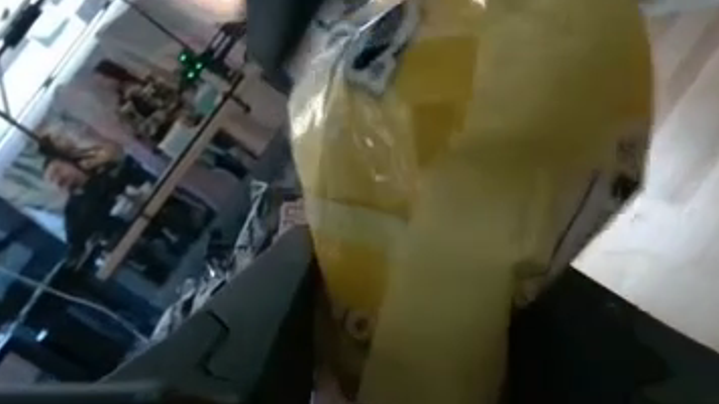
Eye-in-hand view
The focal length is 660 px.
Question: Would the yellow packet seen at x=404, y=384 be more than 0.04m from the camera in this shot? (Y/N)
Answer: Y

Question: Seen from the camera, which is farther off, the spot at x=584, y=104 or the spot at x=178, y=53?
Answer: The spot at x=178, y=53

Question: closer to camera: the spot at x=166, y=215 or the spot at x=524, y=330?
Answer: The spot at x=524, y=330

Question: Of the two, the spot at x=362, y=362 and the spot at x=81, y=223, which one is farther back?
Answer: The spot at x=81, y=223

